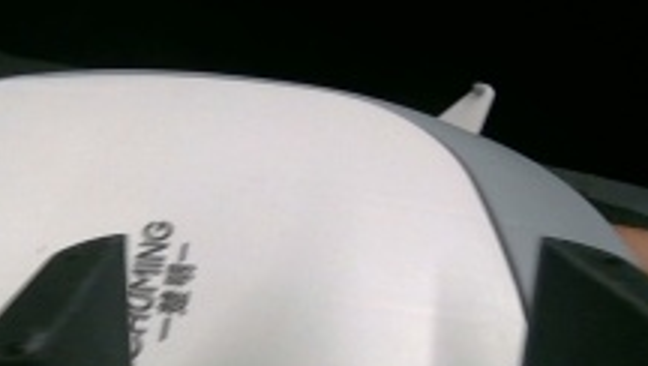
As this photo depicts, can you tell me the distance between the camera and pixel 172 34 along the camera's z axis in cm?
140.2

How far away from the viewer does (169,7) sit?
1357 mm

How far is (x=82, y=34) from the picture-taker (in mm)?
1471

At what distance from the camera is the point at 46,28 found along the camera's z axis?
1493 mm

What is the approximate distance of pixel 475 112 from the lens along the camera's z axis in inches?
13.63

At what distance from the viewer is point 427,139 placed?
192mm

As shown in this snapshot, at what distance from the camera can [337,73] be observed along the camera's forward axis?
53.60 inches

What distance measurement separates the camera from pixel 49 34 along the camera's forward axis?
1.501 m
